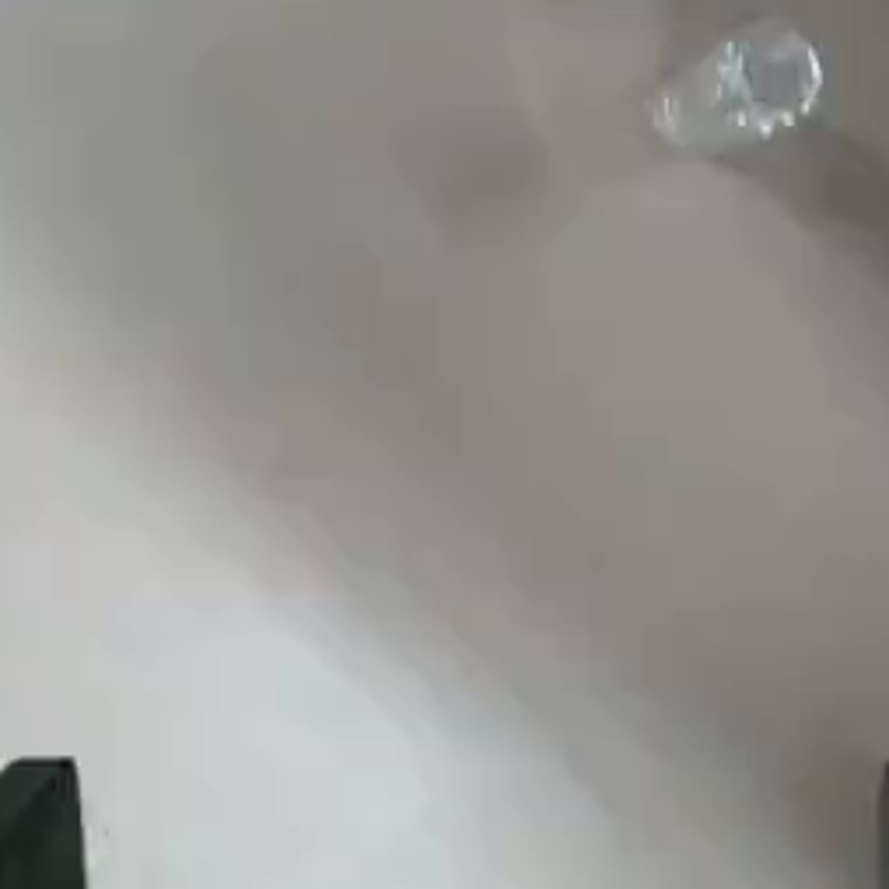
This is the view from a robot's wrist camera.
width of the tiny sample vial? (in mm) Tell me briefly.
Answer:
Close to 34 millimeters.
Let me know the depth of the tiny sample vial. (in mm) Tell me briefly.
Answer:
403 millimeters.
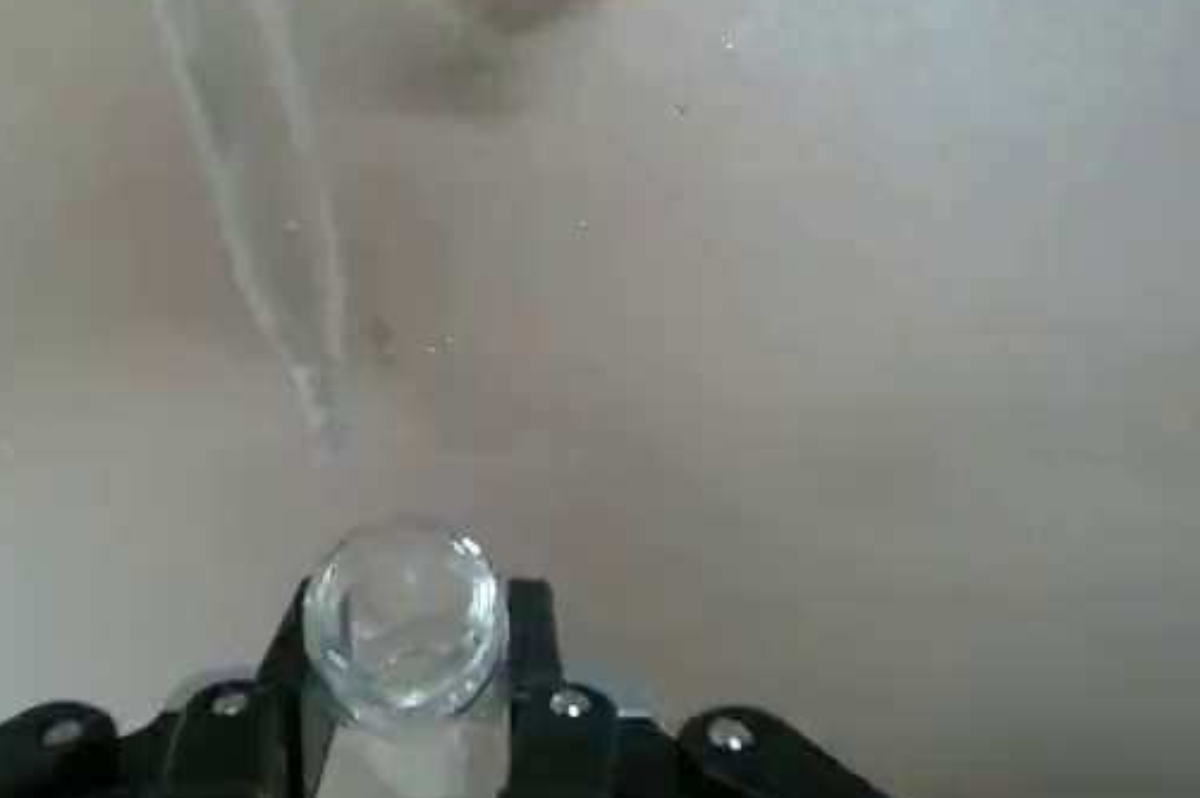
width of the vial? (in mm) Tell me briefly.
Answer:
Close to 28 millimeters.
Let me know the depth of the vial. (in mm) Tell me briefly.
Answer:
129 millimeters.
